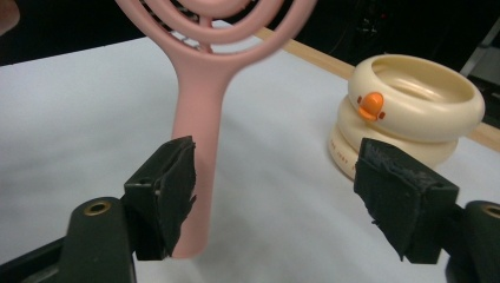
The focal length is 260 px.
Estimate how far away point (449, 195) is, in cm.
6.6
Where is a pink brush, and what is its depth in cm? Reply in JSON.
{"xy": [206, 67], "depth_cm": 11.3}
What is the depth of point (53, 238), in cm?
19.1
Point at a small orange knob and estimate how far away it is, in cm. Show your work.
Pixel: (372, 103)
Endpoints: (365, 118), (377, 92)
Apparent span = √((377 − 365)² + (118 − 92)²) = 29 px
True span ≈ 2.1 cm
Depth = focal length × true span / apparent span = 260 × 2.1 / 29 = 18.8 cm
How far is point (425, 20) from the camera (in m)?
1.39
